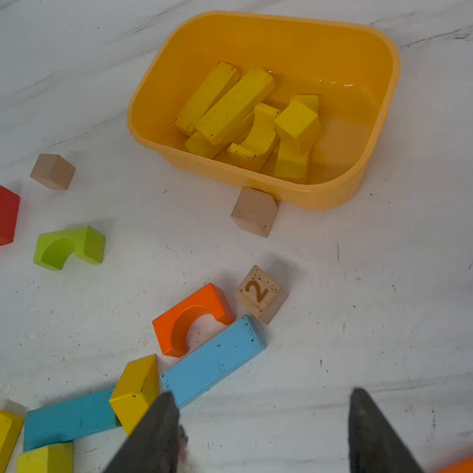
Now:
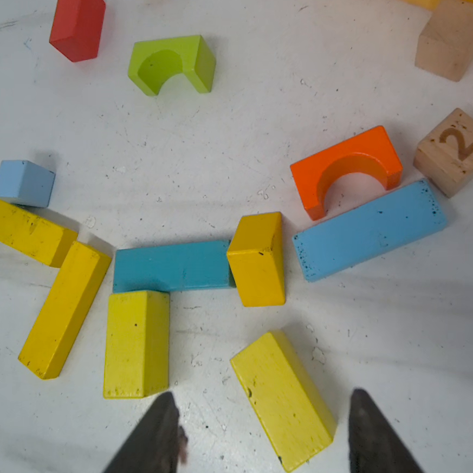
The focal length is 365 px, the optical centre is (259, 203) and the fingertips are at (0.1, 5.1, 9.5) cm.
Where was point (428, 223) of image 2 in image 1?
[250, 349]
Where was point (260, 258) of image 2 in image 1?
[134, 400]
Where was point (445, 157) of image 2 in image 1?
[249, 301]
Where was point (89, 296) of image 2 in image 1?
[4, 459]
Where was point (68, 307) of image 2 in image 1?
out of view
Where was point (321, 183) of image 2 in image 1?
[174, 331]
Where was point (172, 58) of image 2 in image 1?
[67, 244]
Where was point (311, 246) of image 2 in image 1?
[174, 381]
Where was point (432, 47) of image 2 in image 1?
[241, 221]
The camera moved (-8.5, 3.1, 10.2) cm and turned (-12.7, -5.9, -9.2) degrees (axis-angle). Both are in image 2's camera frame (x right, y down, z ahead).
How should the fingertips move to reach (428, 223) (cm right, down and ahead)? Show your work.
In image 1: (250, 349)
Lens distortion: small
Without the rotation = (250, 349) rotated by (12.7, 5.9, 9.2) degrees = (271, 262)
Parallax in x = 271 - 428 = -157 px
Pixels from centre = 271 - 259 = 12 px
Depth = (focal length * move right - pixels from centre * move ahead) / parallax = (365 * (-8.5) - 12 * 10.2) / (-157) = (-3102.5 - 122.4) / (-157) = -3224.9 / (-157) = 20.5 cm
Right of the camera = (x - centre x) * depth / focal length = (428 - 259) * 20.5 / 365 = 9.5 cm
Down from the camera = (y - centre y) * depth / focal length = (223 - 203) * 20.5 / 365 = 1.1 cm
Offset = (right, down, depth) - fingertips = (9.5, 1.1, 20.5) - (0.1, 5.1, 9.5) = (9.4, -4.0, 11.0) cm
Between the fingers? no
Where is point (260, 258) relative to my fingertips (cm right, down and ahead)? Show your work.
In image 1: (134, 400)
Lens distortion: small
Without the rotation = (134, 400) rotated by (12.7, 5.9, 9.2) degrees = (163, 285)
Parallax in x = 163 - 260 = -97 px
Pixels from centre = 163 - 259 = -96 px
Depth = (focal length * move right - pixels from centre * move ahead) / parallax = (365 * (-8.5) - (-96) * 10.2) / (-97) = (-3102.5 - (-979.2)) / (-97) = -2123.3 / (-97) = 21.9 cm
Right of the camera: about 0.1 cm
Down from the camera: about 3.1 cm
Offset = (right, down, depth) - fingertips = (0.1, 3.1, 21.9) - (0.1, 5.1, 9.5) = (0.0, -2.0, 12.4) cm
Between the fingers? no
